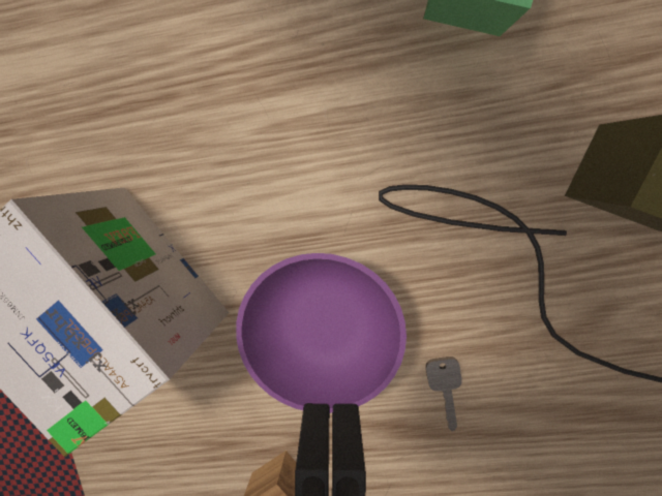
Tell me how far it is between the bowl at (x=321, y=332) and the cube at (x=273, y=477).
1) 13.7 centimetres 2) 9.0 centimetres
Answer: 2
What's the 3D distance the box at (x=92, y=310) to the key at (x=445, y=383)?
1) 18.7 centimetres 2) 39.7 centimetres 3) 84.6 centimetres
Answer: 1
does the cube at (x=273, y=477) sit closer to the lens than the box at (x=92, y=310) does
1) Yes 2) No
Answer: 2
